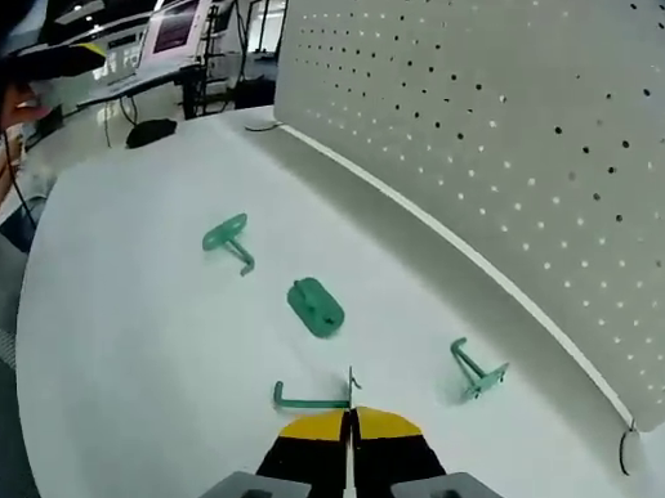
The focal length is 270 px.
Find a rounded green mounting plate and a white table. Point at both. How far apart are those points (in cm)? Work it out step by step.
Rounded green mounting plate: at (316, 308), depth ≈ 17.2 cm
White table: at (152, 389), depth ≈ 12.0 cm
Difference in the image plane ≈ 10.5 cm
Depth difference = 17.2 - 12.0 = 5.2 cm
Total distance = sqrt(difference in the image plane^2 + depth difference^2) = sqrt(10.5^2 + 5.2^2) = 11.7 cm
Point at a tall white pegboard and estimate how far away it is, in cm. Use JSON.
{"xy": [553, 131], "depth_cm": 14.0}
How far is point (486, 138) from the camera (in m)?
0.19
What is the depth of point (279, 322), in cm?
17.0
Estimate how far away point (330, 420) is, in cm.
9.3
